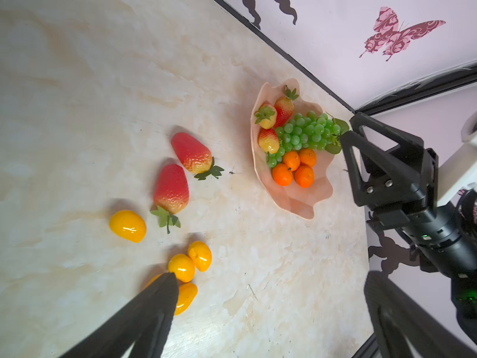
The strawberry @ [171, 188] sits 19 cm from the gripper's fingertips.
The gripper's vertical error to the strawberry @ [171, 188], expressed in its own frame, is 4 cm down.
